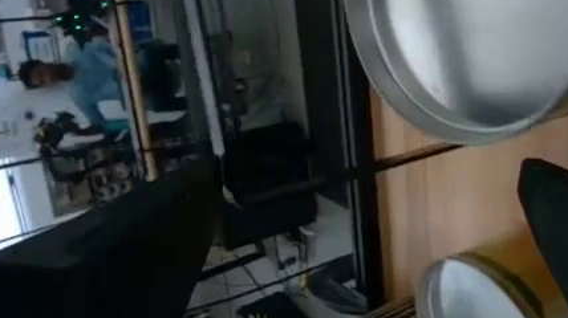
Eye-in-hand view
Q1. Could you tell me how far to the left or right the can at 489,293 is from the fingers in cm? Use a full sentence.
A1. The arm's lateral step to align the jaws with the can at 489,293 is 4.3 cm right.

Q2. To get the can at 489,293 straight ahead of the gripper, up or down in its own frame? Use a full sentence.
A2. In the tool frame, pointing straight at the can at 489,293 requires the gripper to move down.

